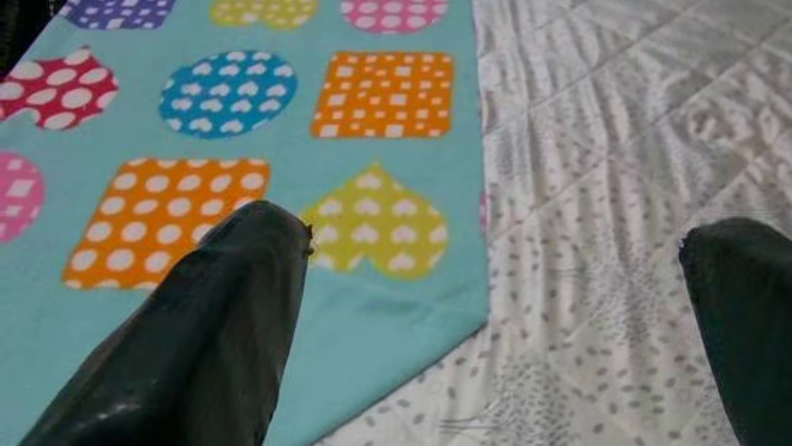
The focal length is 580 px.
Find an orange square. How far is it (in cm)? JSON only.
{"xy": [158, 208], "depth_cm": 48.6}
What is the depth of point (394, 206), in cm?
49.4
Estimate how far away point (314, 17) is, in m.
0.682
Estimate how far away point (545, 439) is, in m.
0.375
